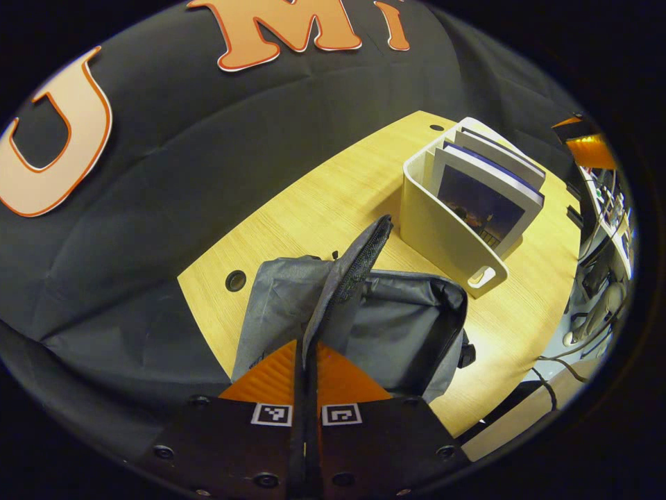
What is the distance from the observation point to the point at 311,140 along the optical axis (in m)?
0.502

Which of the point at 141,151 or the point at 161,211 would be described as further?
the point at 161,211

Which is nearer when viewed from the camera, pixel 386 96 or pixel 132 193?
pixel 132 193

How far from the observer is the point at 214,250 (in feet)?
1.709

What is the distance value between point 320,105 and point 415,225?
374 millimetres

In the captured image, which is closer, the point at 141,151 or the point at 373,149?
the point at 141,151

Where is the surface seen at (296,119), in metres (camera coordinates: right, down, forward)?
(-0.068, -0.329, 0.407)

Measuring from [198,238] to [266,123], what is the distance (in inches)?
13.39

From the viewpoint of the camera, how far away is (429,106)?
2.260 ft

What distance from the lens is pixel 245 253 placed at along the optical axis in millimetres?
502

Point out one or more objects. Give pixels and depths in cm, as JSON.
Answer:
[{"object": "wooden table", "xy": [314, 209], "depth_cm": 53.8}, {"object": "white bookshelf", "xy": [447, 237], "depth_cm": 32.8}, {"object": "grey schoolbag", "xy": [405, 327], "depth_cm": 35.1}]

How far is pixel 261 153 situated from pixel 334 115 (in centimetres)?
23.3

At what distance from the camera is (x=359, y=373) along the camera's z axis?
99 millimetres

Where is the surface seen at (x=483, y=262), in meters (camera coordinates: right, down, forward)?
(0.235, 0.021, 0.286)

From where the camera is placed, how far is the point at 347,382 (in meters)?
0.091

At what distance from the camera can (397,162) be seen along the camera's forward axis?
586mm

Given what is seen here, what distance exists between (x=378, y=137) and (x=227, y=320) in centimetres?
76.2

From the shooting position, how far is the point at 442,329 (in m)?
0.326
